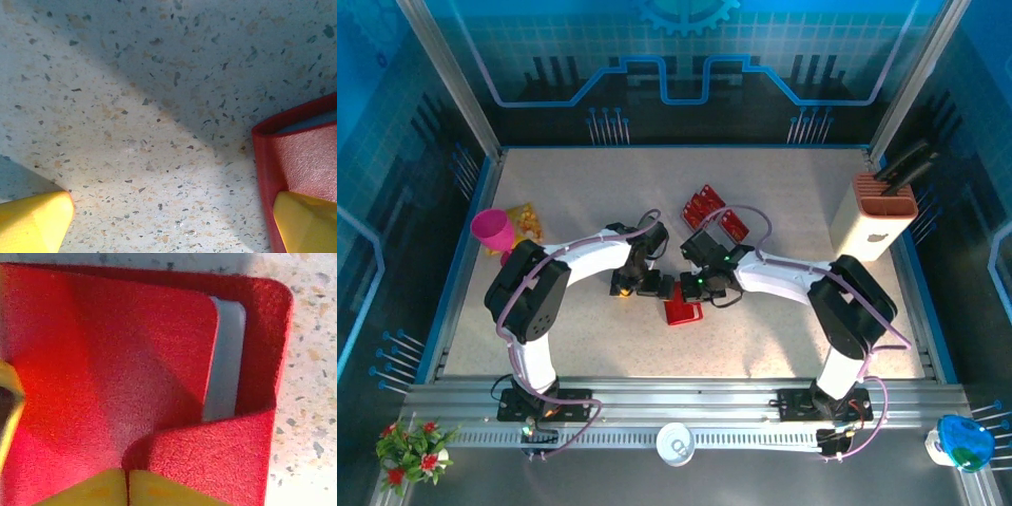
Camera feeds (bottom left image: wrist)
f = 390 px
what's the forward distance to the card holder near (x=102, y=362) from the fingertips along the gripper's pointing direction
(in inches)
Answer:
1.0 in
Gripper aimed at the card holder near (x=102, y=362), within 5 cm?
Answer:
yes
